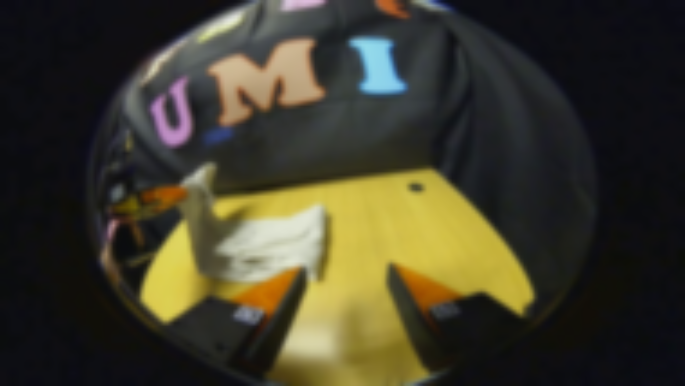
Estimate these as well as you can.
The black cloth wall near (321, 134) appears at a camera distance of 55.9 centimetres.
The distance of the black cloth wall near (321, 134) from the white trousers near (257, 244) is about 44.6 centimetres.
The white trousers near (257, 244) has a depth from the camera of 33.7 centimetres.
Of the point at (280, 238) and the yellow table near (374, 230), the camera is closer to the point at (280, 238).
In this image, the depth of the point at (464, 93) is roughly 48.1 centimetres.
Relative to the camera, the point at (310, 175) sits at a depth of 65.7 centimetres.
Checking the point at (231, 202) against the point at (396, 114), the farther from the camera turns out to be the point at (231, 202).
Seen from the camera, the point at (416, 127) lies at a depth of 56.3 centimetres.
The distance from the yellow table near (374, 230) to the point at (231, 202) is 63.9 centimetres.
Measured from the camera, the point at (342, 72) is 43.7 centimetres away.
